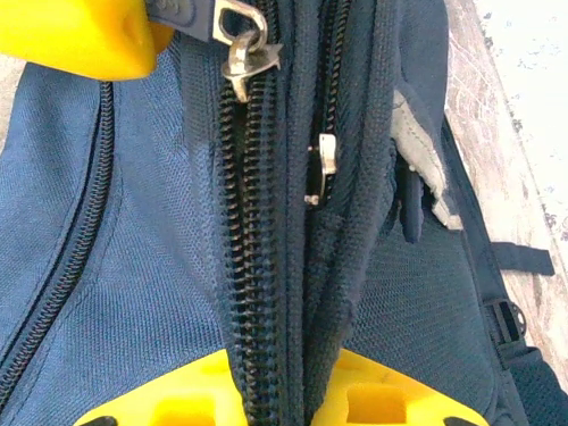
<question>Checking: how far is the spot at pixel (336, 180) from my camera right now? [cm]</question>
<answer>Close to 8 cm.</answer>
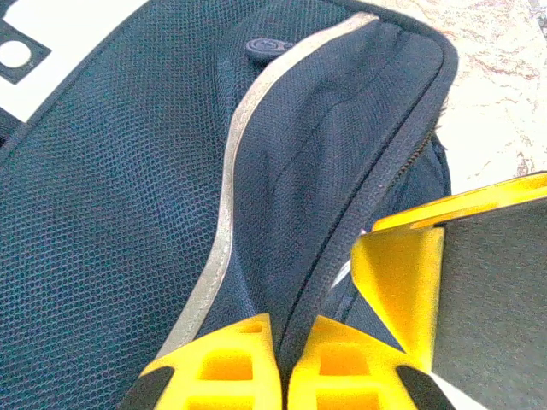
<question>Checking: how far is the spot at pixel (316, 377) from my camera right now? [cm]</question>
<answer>Close to 6 cm.</answer>
